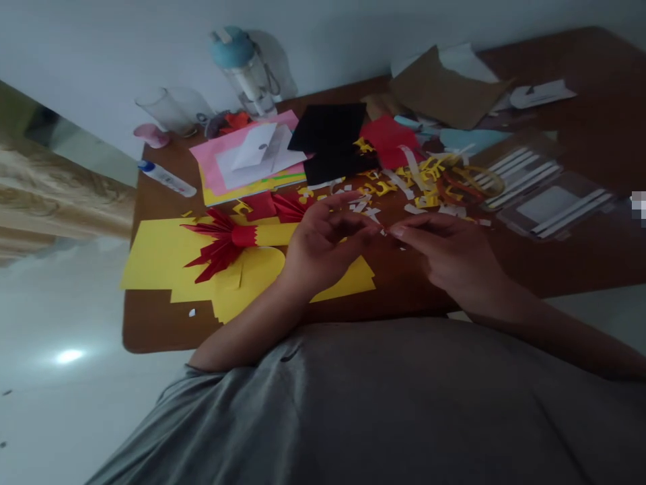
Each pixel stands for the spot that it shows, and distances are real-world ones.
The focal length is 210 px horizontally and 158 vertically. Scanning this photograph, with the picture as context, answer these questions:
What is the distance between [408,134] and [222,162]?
0.43 meters

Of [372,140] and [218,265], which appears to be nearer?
[218,265]

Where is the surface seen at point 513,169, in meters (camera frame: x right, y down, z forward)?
(0.346, -0.175, 0.390)

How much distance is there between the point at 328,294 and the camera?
0.38 meters

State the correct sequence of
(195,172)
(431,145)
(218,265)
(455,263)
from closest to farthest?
(455,263) → (218,265) → (431,145) → (195,172)

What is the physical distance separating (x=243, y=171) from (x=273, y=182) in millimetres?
88

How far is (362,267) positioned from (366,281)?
0.115 ft

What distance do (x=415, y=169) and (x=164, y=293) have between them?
60.3cm

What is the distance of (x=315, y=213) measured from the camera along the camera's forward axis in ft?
0.74

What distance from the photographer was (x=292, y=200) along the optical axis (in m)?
0.45

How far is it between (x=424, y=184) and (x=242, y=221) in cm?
38.1

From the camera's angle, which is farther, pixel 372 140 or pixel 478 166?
pixel 372 140

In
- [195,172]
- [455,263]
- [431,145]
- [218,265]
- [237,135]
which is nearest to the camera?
[455,263]

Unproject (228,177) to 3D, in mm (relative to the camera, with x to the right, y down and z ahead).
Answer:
(-229, -208, 504)

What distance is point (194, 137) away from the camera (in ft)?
1.91

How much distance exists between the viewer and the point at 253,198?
1.535ft

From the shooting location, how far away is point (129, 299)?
436 millimetres

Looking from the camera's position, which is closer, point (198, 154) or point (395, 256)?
point (395, 256)

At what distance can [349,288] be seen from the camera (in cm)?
37.5

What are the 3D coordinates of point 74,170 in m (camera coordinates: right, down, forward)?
(-0.782, -0.300, 0.644)

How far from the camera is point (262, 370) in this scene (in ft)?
0.74

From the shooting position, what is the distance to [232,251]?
415 millimetres

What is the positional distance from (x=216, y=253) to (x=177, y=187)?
229mm
